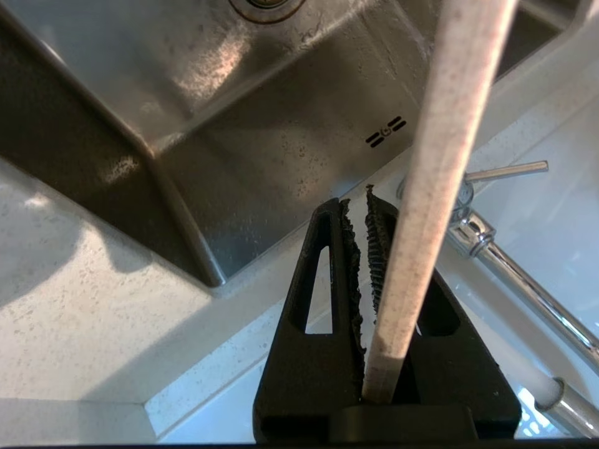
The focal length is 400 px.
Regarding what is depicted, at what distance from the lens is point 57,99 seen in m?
0.36

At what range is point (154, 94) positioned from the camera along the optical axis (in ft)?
1.50

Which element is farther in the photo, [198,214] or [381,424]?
[198,214]

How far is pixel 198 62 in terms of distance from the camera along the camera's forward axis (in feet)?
1.51

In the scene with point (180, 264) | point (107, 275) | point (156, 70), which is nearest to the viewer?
point (107, 275)

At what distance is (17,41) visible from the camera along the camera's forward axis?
0.35m

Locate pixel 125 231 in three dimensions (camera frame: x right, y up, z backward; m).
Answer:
(-0.131, -0.005, -0.306)

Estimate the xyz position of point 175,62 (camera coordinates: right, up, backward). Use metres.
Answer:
(-0.137, 0.179, -0.446)

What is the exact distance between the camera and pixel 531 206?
1.651 ft

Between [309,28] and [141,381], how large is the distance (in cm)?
46.3

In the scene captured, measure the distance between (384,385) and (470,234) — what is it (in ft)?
1.28

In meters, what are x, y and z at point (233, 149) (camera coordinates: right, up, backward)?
(-0.079, 0.089, -0.485)

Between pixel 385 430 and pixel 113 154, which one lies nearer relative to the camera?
pixel 385 430

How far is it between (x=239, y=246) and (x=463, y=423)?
15.42 inches

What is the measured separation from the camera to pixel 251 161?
1.560ft

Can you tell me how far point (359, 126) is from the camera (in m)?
0.47

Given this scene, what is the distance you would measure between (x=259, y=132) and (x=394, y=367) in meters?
0.45

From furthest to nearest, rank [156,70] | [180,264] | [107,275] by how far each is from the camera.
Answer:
[156,70] > [180,264] > [107,275]

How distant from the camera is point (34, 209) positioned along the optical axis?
0.22 metres

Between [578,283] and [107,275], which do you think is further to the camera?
[578,283]

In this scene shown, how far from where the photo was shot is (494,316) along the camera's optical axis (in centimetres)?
45.5

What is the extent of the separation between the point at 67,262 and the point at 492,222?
1.524 ft

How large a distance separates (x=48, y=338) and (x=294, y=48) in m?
0.41
